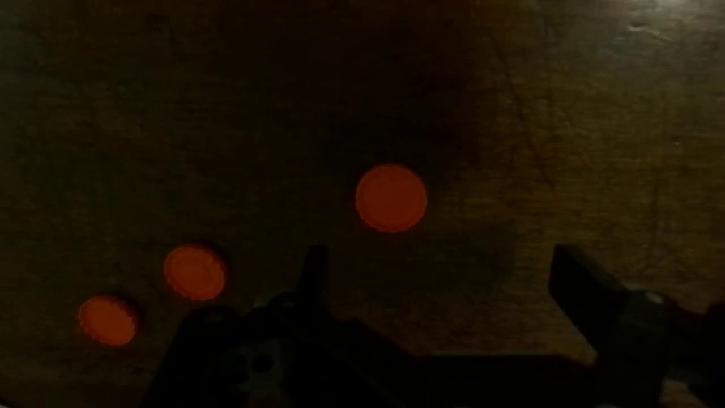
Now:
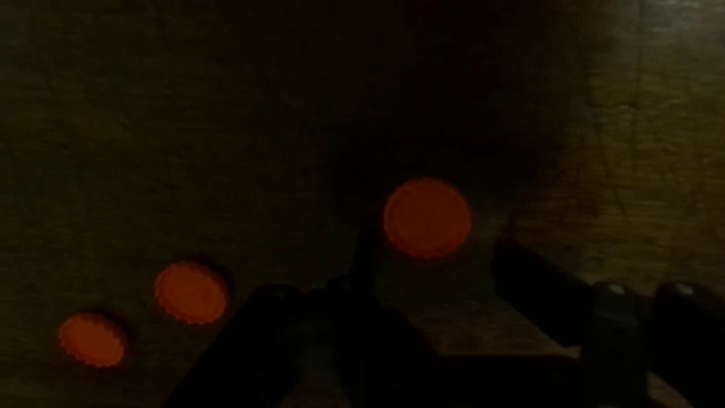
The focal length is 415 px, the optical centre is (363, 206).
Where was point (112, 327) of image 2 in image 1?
[125, 307]
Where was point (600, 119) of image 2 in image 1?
[524, 110]
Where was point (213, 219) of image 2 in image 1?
[214, 205]
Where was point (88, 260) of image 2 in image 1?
[106, 245]
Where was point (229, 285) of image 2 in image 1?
[228, 265]
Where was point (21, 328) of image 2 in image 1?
[44, 312]
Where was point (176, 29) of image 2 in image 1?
[185, 46]
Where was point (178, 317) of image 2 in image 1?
[183, 295]
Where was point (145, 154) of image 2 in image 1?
[158, 150]
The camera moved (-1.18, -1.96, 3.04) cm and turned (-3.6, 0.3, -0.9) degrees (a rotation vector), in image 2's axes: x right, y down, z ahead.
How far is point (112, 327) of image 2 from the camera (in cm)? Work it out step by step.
Match in image 1: (125, 307)
Lens distortion: small
With the camera's turn undone = (125, 307) rotated by (3.6, -0.3, 0.9) degrees = (124, 276)
Disparity in y = 276 - 327 = -51 px
Pixels from centre = 276 - 206 = 70 px
Depth = (focal length * move down - pixels from centre * move ahead) / disparity = (415 * (-1.96) - 70 * 3.04) / (-51) = (-813.4 - 212.8) / (-51) = -1026.2 / (-51) = 20.1 cm
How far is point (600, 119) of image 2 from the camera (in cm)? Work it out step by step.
Match in image 1: (524, 110)
Lens distortion: small
With the camera's turn undone = (524, 110) rotated by (3.6, -0.3, 0.9) degrees = (526, 85)
Disparity in x = 526 - 600 = -74 px
Pixels from centre = 526 - 363 = 163 px
Depth = (focal length * move right - pixels from centre * move ahead) / disparity = (415 * (-1.18) - 163 * 3.04) / (-74) = (-489.7 - 495.52) / (-74) = -985.22 / (-74) = 13.3 cm
